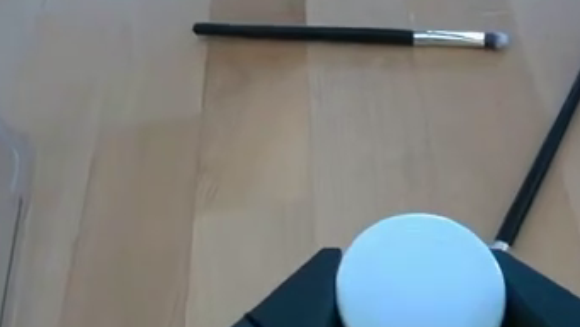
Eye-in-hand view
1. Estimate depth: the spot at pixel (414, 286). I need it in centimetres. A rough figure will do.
8 cm
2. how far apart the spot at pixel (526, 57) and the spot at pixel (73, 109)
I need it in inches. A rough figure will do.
8 in
